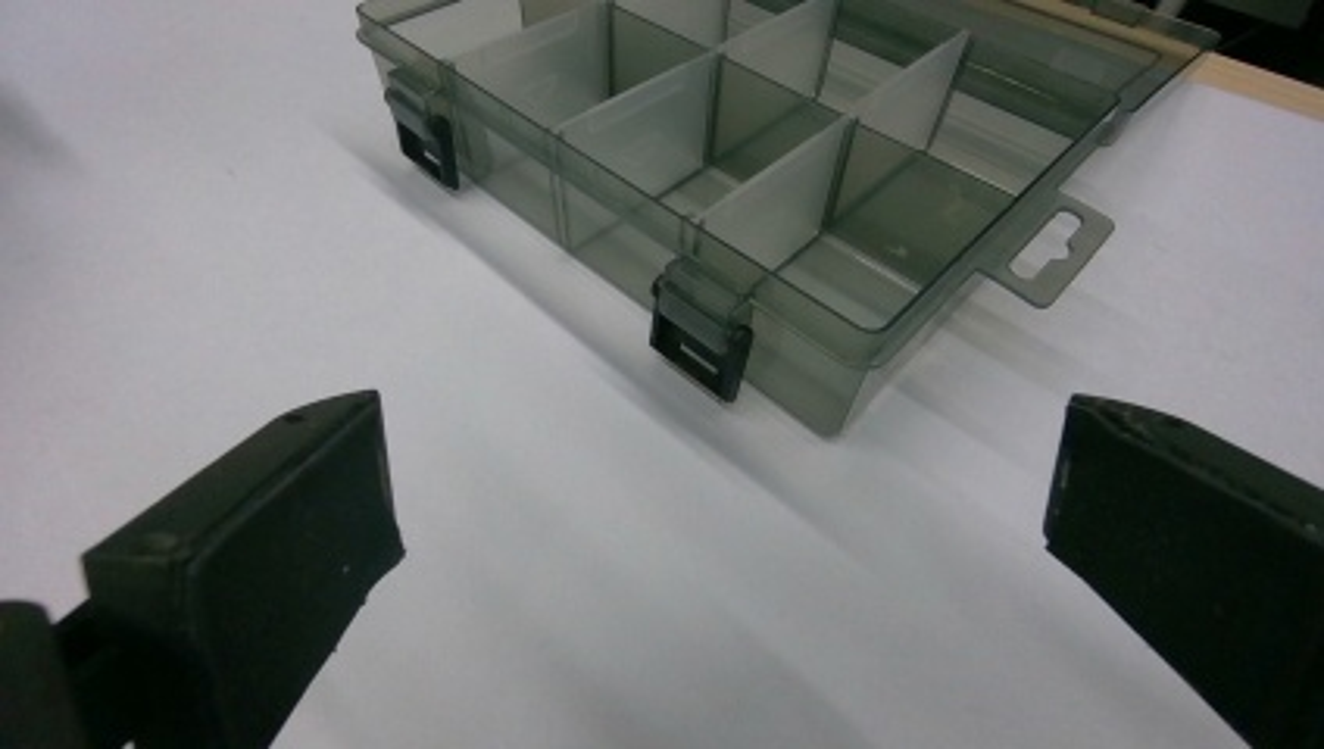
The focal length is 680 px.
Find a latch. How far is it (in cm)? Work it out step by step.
Position in the image: (701, 335)
Edges: (653, 289), (745, 359)
Span in pixels = sqrt((745 - 653)^2 + (359 - 289)^2) = 116 px
Real span ≈ 2.7 cm
Distance from the camera = focal length * real span / span in pixels = 680 * 2.7 / 116 = 15.8 cm
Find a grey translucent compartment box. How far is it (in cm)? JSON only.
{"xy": [791, 160], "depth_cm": 17.1}
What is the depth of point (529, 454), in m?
0.16
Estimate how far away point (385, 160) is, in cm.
23.3
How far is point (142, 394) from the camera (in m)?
0.17
